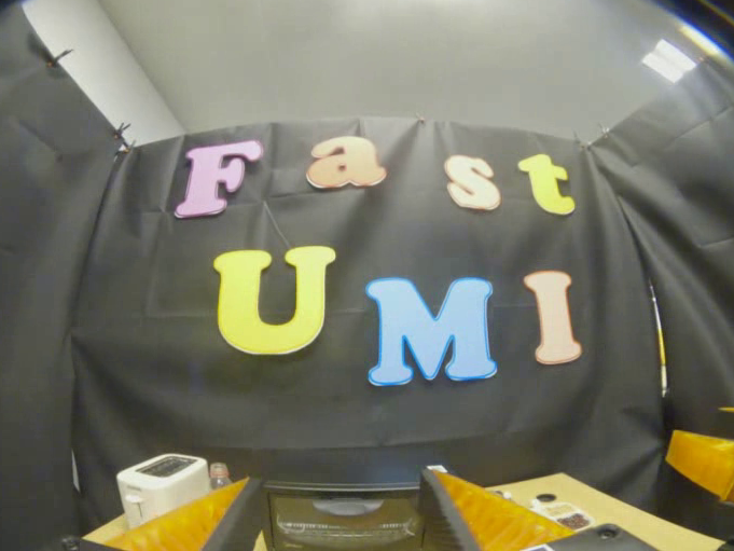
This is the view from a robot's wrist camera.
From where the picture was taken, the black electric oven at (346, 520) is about 0.44 m away.
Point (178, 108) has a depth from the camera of 2.11 m.
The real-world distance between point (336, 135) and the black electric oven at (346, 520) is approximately 1.38 m.
